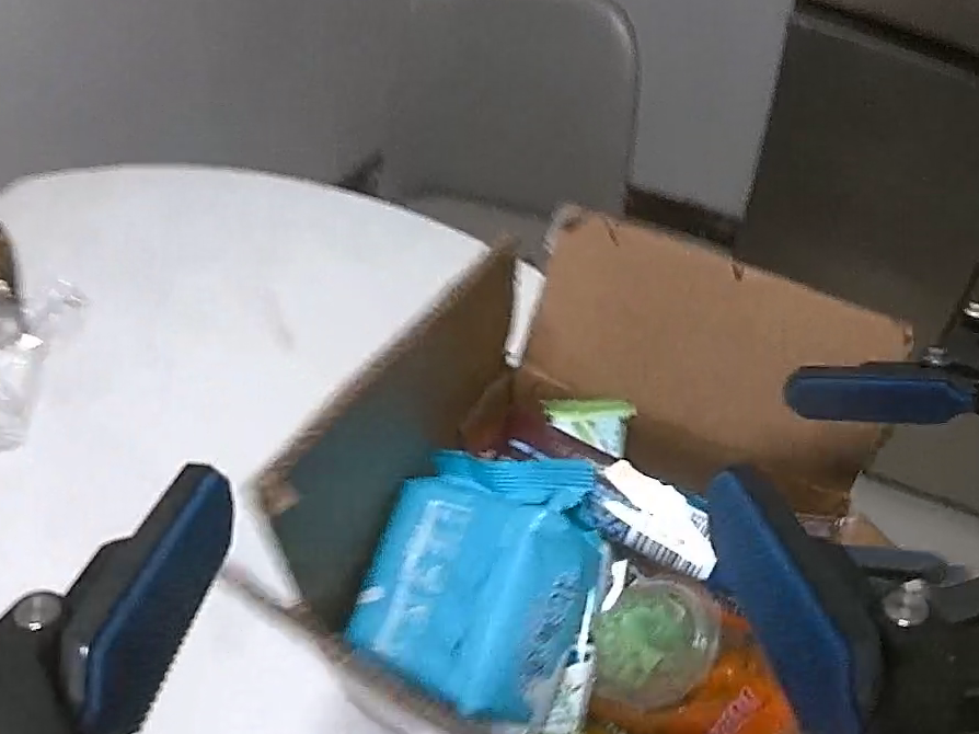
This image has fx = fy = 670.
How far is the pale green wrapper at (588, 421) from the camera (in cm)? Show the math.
Real span ≈ 3.3 cm
Endpoints: (545, 412), (627, 431)
Span in the image = √((627 − 545)² + (431 − 412)²) = 84 px
Distance = focal length × real span ÷ span in the image = 670 × 3.3 ÷ 84 = 26.3 cm
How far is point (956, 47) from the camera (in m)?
0.711
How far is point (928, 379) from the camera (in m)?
0.166
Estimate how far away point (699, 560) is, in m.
0.194
